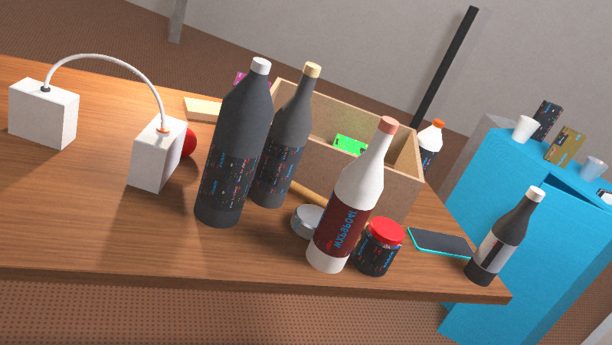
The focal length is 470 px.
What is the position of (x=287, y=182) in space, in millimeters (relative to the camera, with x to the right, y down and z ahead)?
(-37, 21, 950)

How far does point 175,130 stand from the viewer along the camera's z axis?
90.3cm

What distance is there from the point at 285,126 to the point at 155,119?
0.256 meters

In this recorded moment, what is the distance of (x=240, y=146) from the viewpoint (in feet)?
2.552

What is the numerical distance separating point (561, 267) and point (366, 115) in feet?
3.824

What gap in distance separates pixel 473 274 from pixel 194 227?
0.578 meters

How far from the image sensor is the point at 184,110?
3.937ft

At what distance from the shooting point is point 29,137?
88.9cm

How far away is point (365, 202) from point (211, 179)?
0.268 meters

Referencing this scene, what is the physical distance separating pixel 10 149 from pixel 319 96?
0.726 m

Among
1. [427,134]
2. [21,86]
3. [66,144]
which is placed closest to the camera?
[21,86]

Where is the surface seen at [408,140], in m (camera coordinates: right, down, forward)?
(0.275, -0.085, 1.277)

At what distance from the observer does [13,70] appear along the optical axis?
1084mm

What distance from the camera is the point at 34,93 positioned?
849mm

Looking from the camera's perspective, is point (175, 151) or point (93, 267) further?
point (175, 151)

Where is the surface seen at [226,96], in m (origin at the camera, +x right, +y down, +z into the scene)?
(-0.129, -0.124, 0.770)

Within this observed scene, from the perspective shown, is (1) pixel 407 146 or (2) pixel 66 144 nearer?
(2) pixel 66 144

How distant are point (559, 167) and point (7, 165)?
1983 mm

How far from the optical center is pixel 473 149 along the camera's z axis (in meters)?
2.777

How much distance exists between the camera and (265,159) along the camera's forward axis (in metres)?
0.924

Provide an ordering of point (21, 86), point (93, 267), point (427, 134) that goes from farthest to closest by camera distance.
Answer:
point (427, 134)
point (21, 86)
point (93, 267)

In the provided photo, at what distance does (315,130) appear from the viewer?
1.322 meters

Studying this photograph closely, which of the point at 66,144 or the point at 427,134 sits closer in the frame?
the point at 66,144
